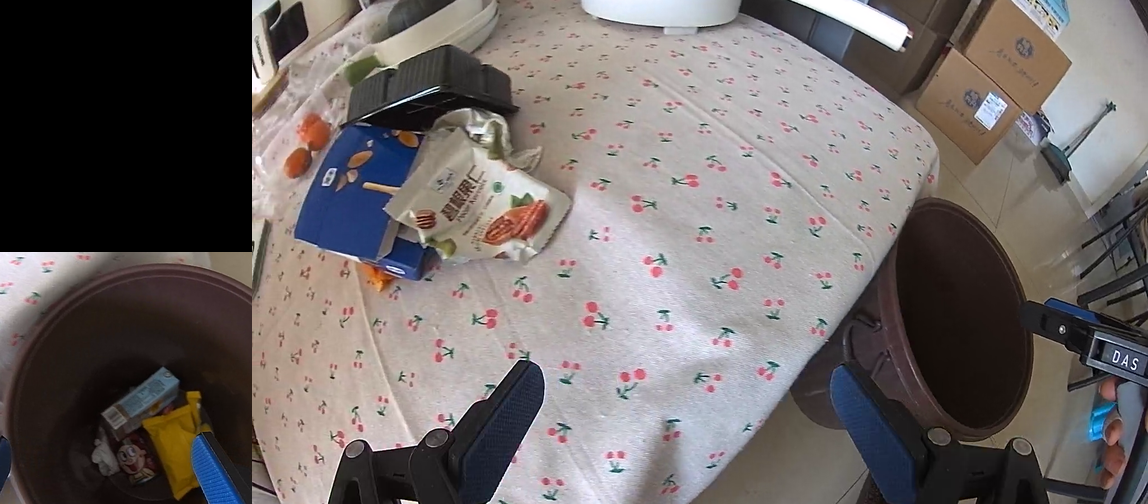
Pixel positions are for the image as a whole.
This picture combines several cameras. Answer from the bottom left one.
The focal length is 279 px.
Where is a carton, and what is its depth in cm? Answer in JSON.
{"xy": [142, 403], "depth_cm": 39.0}
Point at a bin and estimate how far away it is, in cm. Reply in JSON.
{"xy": [64, 368], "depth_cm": 28.6}
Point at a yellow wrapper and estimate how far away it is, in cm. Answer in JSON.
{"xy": [175, 438], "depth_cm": 37.4}
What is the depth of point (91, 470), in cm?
37.2
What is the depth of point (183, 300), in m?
0.27
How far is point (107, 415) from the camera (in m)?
0.39
